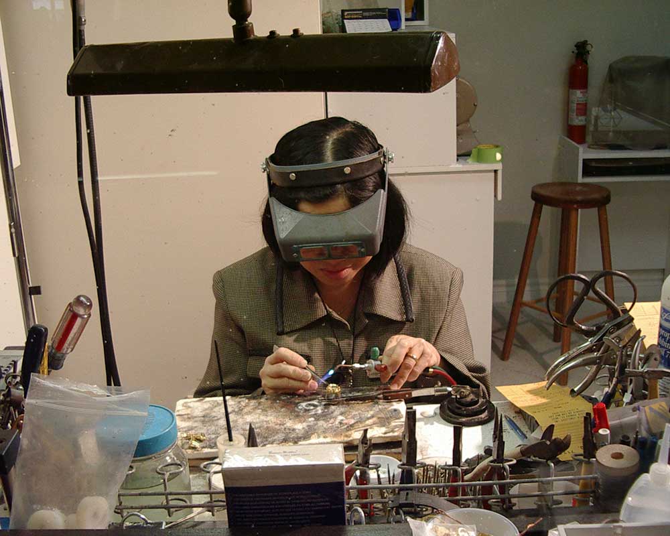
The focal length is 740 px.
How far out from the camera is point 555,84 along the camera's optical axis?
3.68 meters

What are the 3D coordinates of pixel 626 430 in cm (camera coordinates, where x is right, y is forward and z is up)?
(36, 92, -20)

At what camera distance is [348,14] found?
256 centimetres

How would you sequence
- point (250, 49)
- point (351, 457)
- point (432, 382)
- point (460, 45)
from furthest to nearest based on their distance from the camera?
1. point (460, 45)
2. point (432, 382)
3. point (351, 457)
4. point (250, 49)

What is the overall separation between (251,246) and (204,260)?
16cm

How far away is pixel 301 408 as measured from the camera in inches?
51.7

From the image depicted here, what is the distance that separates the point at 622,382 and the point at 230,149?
5.08 ft

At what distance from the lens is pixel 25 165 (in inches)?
89.2

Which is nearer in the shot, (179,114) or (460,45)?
(179,114)

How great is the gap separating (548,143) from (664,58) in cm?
64

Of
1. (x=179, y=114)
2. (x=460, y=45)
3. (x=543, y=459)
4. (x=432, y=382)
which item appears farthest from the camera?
(x=460, y=45)

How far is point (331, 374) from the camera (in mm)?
1419

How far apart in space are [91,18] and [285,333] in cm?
116

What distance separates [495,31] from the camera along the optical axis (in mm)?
3609

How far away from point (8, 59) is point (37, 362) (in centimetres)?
163

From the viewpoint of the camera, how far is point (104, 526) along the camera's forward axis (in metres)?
0.76

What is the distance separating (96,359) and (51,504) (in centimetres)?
179

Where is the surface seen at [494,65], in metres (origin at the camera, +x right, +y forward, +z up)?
(0.79, 3.66, 0.99)

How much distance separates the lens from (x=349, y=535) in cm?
67

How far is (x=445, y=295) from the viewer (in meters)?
1.73

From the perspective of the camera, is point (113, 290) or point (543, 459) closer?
point (543, 459)

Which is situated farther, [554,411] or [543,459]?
[554,411]

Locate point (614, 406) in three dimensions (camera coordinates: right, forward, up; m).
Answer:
(0.41, 1.08, -0.20)
